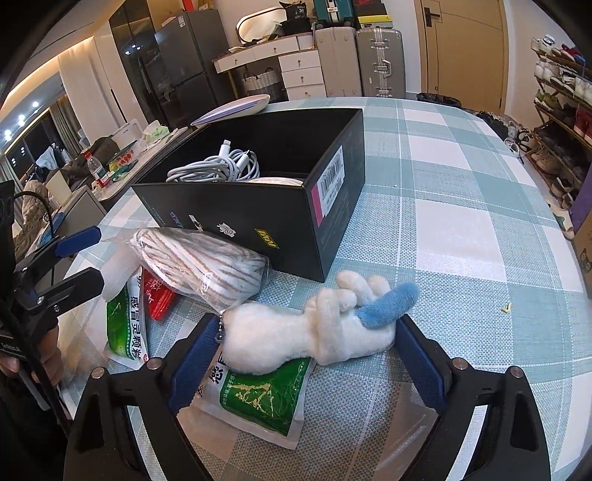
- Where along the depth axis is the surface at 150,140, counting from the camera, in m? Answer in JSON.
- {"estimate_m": 0.924}
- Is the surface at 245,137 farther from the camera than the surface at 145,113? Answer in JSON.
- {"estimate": false}
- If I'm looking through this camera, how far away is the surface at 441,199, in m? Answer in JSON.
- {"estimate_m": 0.177}
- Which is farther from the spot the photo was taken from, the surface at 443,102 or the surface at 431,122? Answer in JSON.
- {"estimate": "surface at 443,102"}
